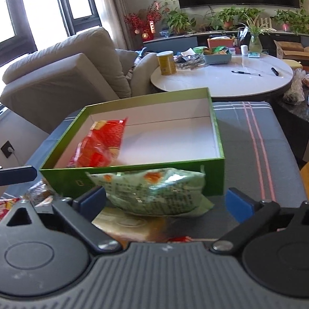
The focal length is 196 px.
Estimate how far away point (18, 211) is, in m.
0.06
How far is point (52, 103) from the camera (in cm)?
67.6
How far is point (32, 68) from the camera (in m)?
0.60
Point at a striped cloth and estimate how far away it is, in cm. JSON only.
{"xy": [256, 151], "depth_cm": 29.4}
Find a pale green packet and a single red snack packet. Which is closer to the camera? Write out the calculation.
Pale green packet: at (155, 193), depth ≈ 18.0 cm
Single red snack packet: at (100, 143), depth ≈ 27.0 cm
Comparison: 18.0 < 27.0
Closer: pale green packet
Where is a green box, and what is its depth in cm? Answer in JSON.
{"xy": [216, 176], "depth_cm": 22.5}
